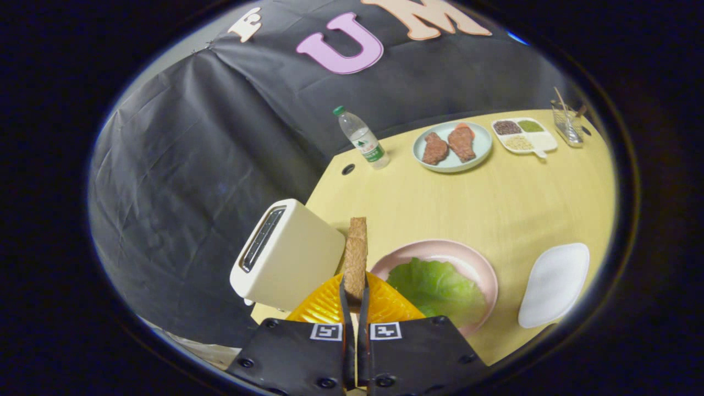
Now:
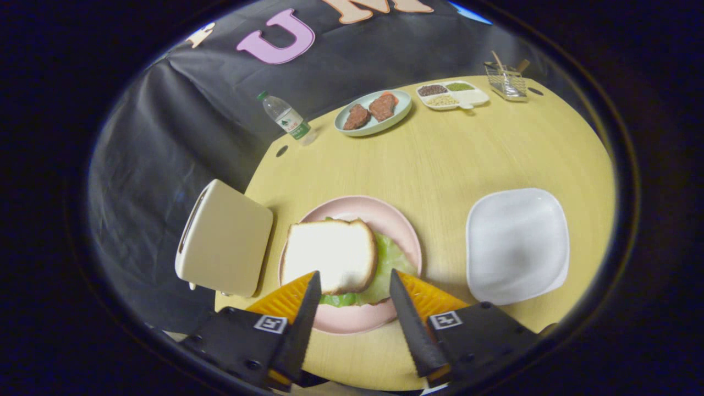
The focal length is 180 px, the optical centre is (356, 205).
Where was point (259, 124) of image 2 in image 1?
[322, 135]
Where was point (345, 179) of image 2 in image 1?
[428, 216]
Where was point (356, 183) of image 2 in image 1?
[440, 223]
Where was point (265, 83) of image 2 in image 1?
[331, 94]
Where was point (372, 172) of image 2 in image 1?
[456, 214]
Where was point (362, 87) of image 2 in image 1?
[431, 109]
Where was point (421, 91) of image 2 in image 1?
[497, 127]
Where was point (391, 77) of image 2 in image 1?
[459, 102]
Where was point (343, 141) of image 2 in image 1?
[421, 172]
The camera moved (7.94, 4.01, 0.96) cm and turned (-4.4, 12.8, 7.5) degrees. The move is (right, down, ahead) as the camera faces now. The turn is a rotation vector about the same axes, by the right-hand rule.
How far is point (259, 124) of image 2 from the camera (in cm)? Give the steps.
Same point in image 1: (322, 135)
Lens distortion: too large to triangulate
Depth ≈ 65.3 cm
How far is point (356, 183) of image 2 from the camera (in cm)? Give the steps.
Same point in image 1: (440, 223)
Lens distortion: too large to triangulate
Depth ≈ 30.0 cm
